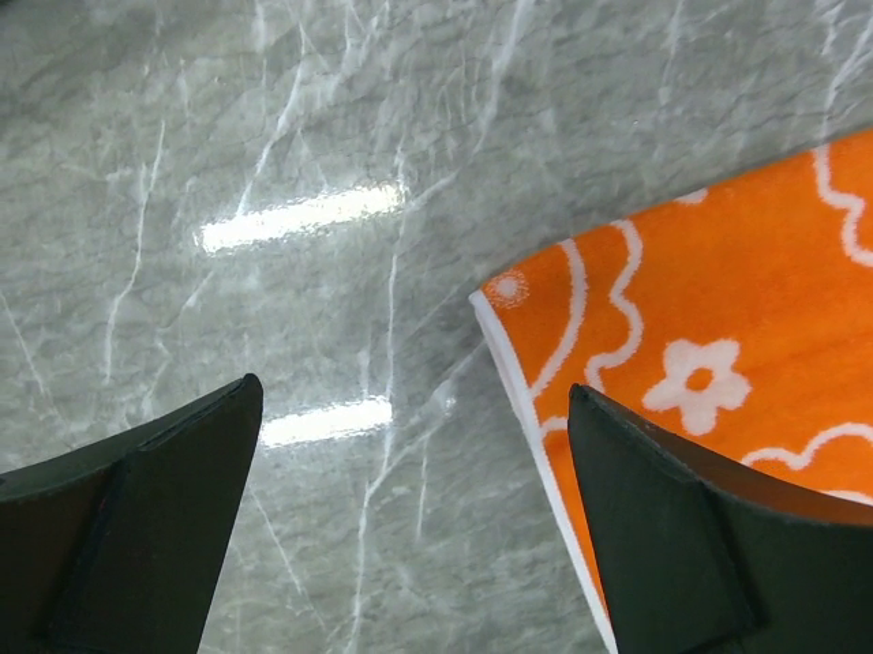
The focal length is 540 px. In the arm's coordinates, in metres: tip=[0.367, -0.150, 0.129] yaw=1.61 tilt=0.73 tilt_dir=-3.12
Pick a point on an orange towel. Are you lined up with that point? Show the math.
Orange towel: pixel (714, 309)
Spot straight below the gripper: (420, 331)
Offset right in the image ~ 0.140 m
Offset up in the image ~ 0.014 m
Image right, in the arm's axes = (cos(yaw), sin(yaw)) = (cos(1.61), sin(1.61)) = (-0.039, 0.999)
Image up, in the arm's axes = (-sin(yaw), cos(yaw)) = (-0.999, -0.039)
Move = offset right * image right + offset up * image up = 0.140 * (-0.039, 0.999) + 0.014 * (-0.999, -0.039) = (-0.019, 0.139) m
Target = tip + move = (0.367, -0.150) + (-0.019, 0.139) = (0.348, -0.011) m
Length of the move = sqrt((-0.019)**2 + 0.139**2) = 0.140 m
Lined up (within 0.02 m)? 0.140 >= 0.02, so no
